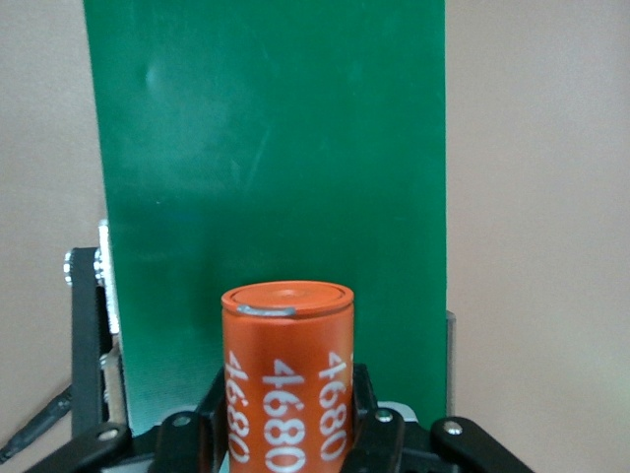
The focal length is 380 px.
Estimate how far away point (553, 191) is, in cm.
28.1
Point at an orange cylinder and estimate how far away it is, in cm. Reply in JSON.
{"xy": [287, 329], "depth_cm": 10.8}
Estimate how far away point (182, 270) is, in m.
0.158
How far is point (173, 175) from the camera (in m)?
0.153
